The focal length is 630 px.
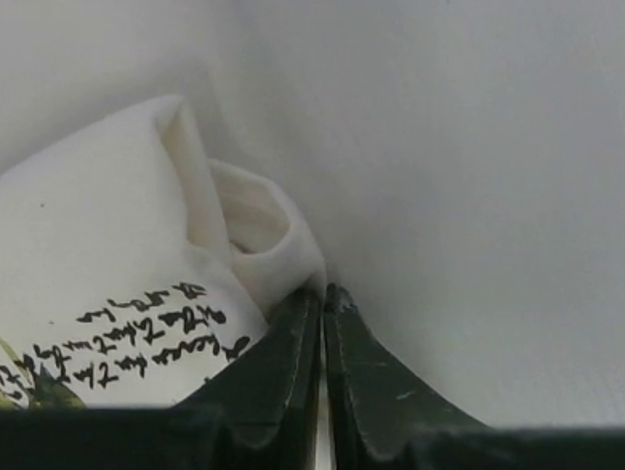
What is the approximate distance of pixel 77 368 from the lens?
177 mm

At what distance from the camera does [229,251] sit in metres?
0.143

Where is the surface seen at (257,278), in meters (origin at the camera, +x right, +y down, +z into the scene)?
(-0.013, 0.010, 0.143)

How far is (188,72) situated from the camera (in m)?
0.133

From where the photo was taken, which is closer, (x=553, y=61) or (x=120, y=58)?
(x=553, y=61)

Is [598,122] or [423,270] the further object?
[423,270]

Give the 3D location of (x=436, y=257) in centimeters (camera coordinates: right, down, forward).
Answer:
(2.6, 0.5, 13.0)

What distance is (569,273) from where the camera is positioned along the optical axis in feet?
0.390

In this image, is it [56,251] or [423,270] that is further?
[56,251]

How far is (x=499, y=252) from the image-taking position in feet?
0.404

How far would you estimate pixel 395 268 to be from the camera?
0.445 feet

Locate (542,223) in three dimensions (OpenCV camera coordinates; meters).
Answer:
(0.043, -0.002, 0.116)

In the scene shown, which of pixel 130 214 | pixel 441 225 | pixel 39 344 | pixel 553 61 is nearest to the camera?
pixel 553 61

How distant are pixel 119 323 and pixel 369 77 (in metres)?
0.094

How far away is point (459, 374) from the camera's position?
0.143 meters

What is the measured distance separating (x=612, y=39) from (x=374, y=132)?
0.044 m

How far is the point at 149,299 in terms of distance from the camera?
0.516 feet

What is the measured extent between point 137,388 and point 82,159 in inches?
2.53

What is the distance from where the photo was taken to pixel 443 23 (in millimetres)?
106

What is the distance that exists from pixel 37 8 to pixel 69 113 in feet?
0.082

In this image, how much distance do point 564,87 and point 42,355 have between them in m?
0.154

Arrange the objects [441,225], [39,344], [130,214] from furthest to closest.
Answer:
[39,344]
[130,214]
[441,225]

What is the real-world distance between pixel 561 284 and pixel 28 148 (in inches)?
5.40
